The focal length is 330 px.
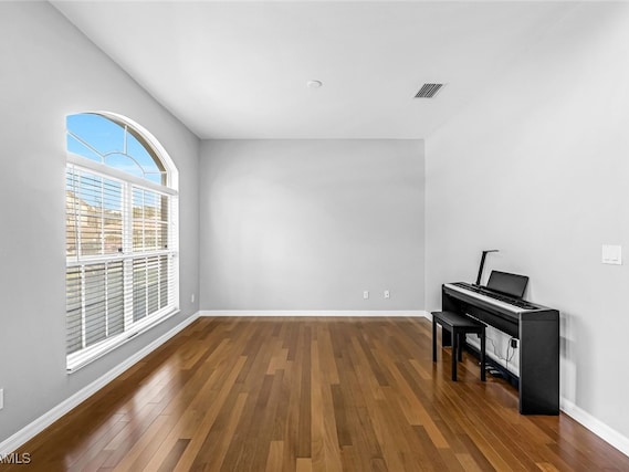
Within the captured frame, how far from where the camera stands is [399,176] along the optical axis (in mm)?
5198

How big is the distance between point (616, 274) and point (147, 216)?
406cm

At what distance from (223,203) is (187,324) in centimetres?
185

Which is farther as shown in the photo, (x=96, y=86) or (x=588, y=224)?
(x=96, y=86)

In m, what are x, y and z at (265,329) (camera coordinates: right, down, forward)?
(-0.65, 1.24, 4.41)

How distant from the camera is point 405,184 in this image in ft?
17.1

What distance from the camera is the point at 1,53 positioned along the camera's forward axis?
72.1 inches

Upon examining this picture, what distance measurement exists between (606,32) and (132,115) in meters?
3.68

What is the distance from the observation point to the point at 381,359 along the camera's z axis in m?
3.37

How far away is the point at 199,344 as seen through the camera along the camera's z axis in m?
3.83

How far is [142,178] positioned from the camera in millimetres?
3498

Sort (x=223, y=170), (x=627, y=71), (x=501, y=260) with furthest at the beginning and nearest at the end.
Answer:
(x=223, y=170)
(x=501, y=260)
(x=627, y=71)

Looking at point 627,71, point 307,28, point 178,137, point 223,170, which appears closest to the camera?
point 627,71

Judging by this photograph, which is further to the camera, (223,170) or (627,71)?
(223,170)

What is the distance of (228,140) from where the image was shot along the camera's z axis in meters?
5.17

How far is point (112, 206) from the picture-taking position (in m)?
3.00

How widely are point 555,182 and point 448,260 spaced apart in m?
2.02

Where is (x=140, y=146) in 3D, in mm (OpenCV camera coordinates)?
(-1911, -985, 3624)

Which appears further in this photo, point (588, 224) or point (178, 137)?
point (178, 137)

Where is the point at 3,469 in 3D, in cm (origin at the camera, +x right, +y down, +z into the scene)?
(-165, 124, 174)

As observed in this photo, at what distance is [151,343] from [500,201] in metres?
3.85

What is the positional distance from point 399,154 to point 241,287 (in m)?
3.22

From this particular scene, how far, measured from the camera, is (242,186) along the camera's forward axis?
5.15 meters
